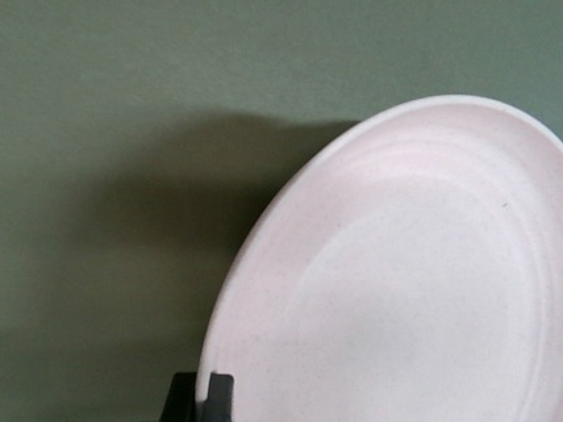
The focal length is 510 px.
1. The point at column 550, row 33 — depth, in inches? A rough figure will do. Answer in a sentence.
Relative to the camera, the point at column 550, row 33 sits at a depth of 12 in.
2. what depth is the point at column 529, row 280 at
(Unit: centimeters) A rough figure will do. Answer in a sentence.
The camera sees the point at column 529, row 280 at a depth of 24 cm.
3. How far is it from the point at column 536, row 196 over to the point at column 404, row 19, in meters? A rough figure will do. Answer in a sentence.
A string stretched from the point at column 536, row 196 to the point at column 404, row 19 would measure 0.11 m.
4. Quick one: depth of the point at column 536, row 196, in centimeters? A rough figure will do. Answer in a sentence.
Along the camera's viewing axis, the point at column 536, row 196 is 23 cm out.
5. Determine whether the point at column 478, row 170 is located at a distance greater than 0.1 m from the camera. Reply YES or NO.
YES
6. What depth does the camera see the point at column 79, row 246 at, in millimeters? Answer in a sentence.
The point at column 79, row 246 has a depth from the camera of 199 mm.
